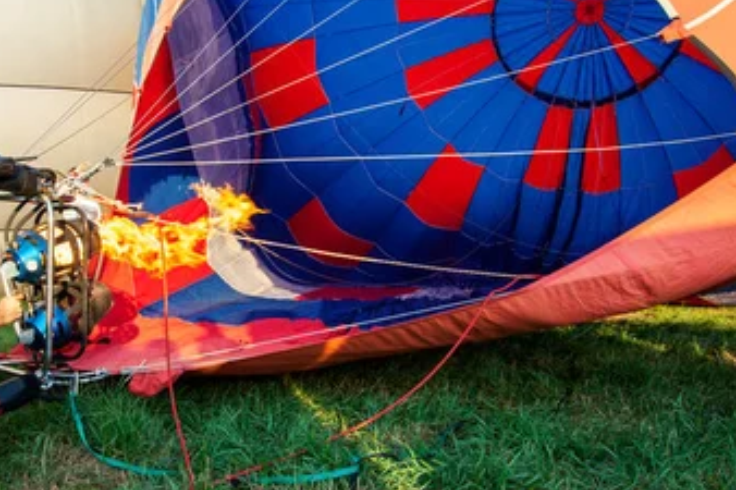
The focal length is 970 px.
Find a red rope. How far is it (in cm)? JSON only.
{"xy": [382, 410], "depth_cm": 380.7}
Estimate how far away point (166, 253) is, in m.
5.500
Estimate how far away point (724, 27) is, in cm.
341.2
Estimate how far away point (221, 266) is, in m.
5.672
